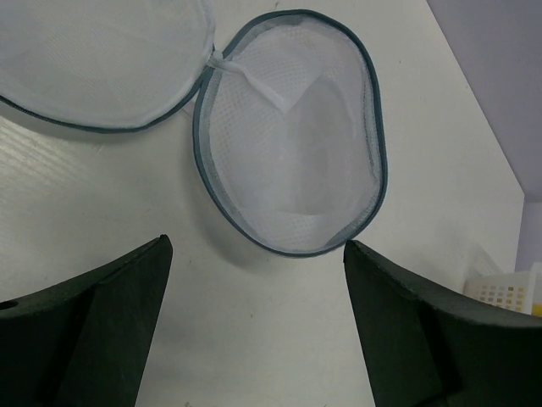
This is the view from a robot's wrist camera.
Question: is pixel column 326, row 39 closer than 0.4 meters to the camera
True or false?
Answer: true

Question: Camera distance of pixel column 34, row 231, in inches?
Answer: 7.7

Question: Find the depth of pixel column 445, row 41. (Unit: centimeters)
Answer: 54.8

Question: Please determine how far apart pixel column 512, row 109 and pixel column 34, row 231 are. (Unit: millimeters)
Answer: 771

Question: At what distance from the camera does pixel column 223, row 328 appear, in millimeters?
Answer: 276

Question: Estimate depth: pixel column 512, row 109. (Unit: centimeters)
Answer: 62.8

